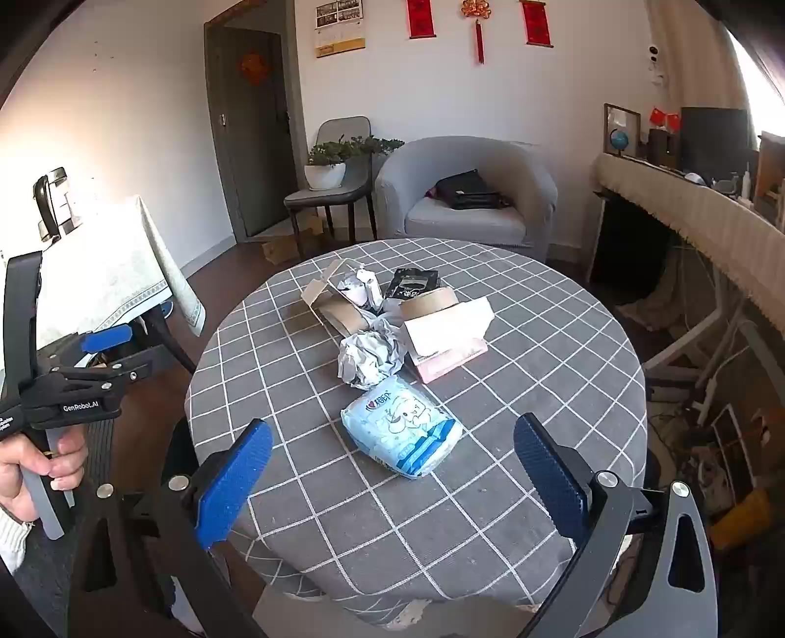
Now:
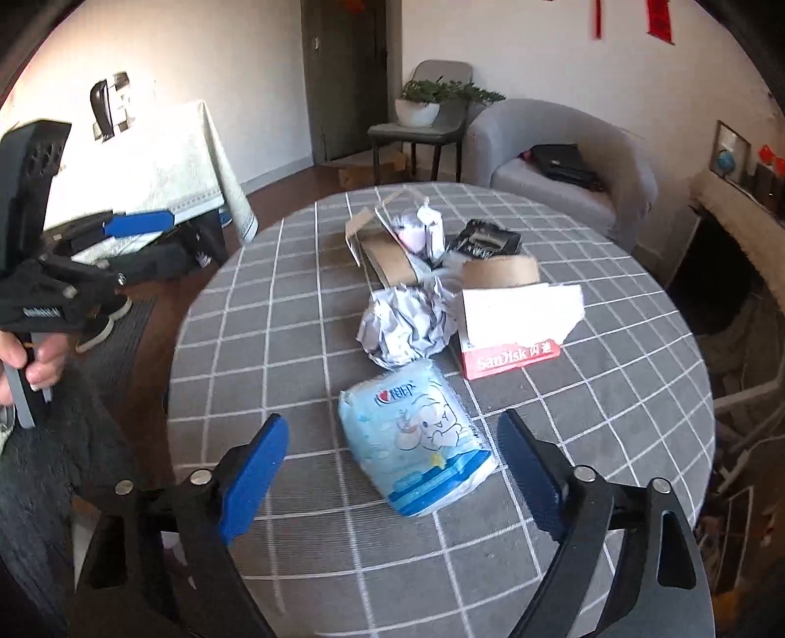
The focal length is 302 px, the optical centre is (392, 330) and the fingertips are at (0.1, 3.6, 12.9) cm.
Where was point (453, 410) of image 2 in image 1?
[420, 401]
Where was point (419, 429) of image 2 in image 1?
[402, 418]
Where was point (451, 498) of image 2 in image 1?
[440, 457]
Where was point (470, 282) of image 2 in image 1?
[407, 316]
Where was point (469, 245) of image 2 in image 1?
[400, 290]
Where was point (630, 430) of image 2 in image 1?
[559, 384]
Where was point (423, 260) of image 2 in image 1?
[368, 310]
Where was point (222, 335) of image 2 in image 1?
[228, 401]
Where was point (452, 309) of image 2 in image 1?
[400, 337]
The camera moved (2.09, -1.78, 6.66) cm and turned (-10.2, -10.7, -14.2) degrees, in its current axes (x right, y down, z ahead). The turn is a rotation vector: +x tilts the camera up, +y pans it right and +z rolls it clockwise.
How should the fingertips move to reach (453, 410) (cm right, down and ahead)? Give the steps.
Match in image 1: (420, 401)
Lens distortion: small
Without the rotation = (420, 401) rotated by (10.2, 10.7, 14.2) degrees = (465, 359)
Disparity in y = 359 - 410 = -51 px
Pixels from centre = 359 - 330 = 29 px
Depth = (focal length × move down - pixels from centre × move ahead) / disparity = (302 × (-1.78) - 29 × 6.66) / (-51) = (-537.56 - 193.14) / (-51) = -730.7 / (-51) = 14.3 cm
Right of the camera ≈ 3.0 cm
Down from the camera ≈ 3.9 cm
From the fingertips = (right, down, depth) - fingertips = (3.0, 3.9, 14.3) - (0.1, 3.6, 12.9) = (2.9, 0.3, 1.4) cm
Between the fingers? maybe
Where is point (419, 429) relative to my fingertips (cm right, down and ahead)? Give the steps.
Match in image 1: (402, 418)
Lens distortion: small
Without the rotation = (402, 418) rotated by (10.2, 10.7, 14.2) degrees = (442, 370)
Disparity in y = 370 - 429 = -59 px
Pixels from centre = 370 - 330 = 40 px
Depth = (focal length × move down - pixels from centre × move ahead) / disparity = (302 × (-1.78) - 40 × 6.66) / (-59) = (-537.56 - 266.4) / (-59) = -803.96 / (-59) = 13.6 cm
Right of the camera ≈ 1.3 cm
Down from the camera ≈ 4.6 cm
From the fingertips = (right, down, depth) - fingertips = (1.3, 4.6, 13.6) - (0.1, 3.6, 12.9) = (1.2, 1.0, 0.7) cm
Between the fingers? maybe
